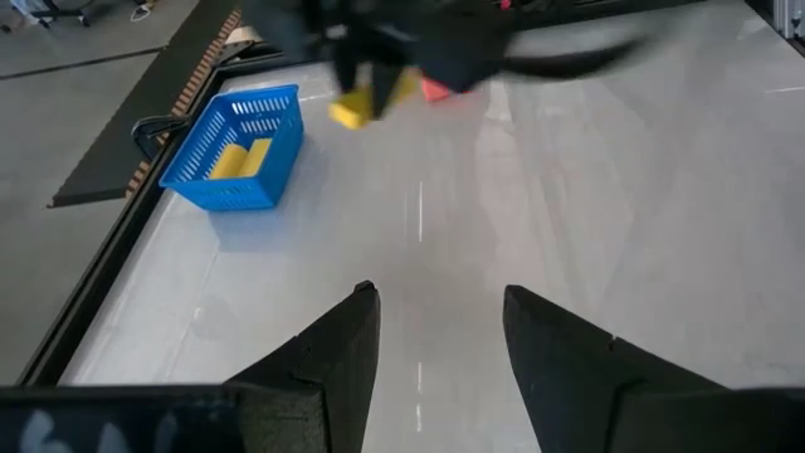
With respect to the gripper tips, the lateral displacement of the yellow block at pixel (233, 156) is 20.4 cm left.
To be level with the yellow block at pixel (233, 156), the gripper must still advance 35.7 cm.
